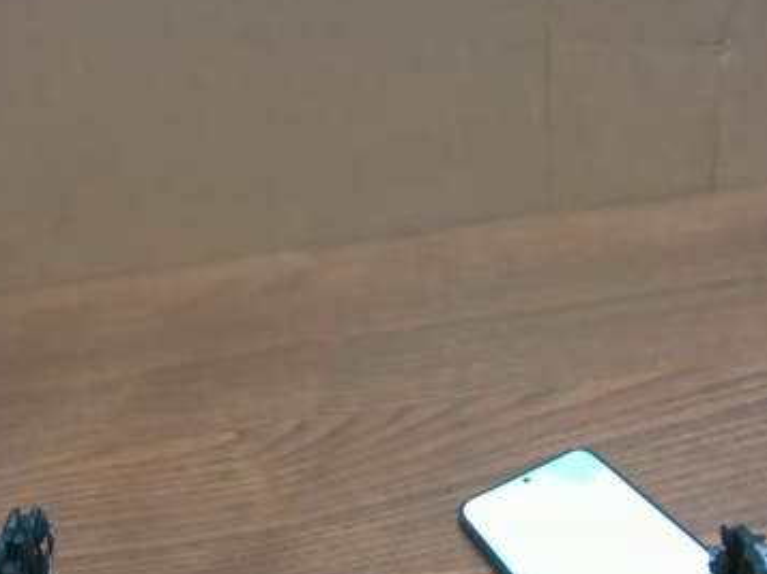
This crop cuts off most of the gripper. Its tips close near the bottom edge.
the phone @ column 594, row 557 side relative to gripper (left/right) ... right
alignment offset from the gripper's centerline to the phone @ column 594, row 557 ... right 8.5 centimeters and down 14.0 centimeters
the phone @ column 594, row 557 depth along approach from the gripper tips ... 14.4 centimeters
